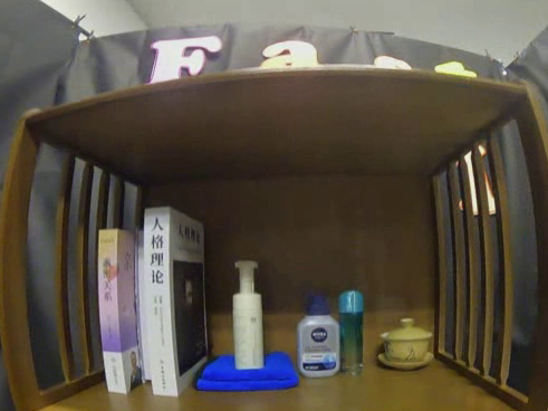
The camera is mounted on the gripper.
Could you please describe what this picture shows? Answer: The picture shows the inside of a wooden shelf unit with slatted sides, holding several household items in front of a dark backdrop.
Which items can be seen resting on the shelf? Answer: Books, bottles, a cloth and a lidded cup.
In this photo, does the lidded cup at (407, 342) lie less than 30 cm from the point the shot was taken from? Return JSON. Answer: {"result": false}
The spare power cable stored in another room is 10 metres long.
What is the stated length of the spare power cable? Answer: 10 metres.
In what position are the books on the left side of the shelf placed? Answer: The books are standing upright.
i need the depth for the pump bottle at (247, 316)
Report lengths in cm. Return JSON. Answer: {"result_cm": 49.4}
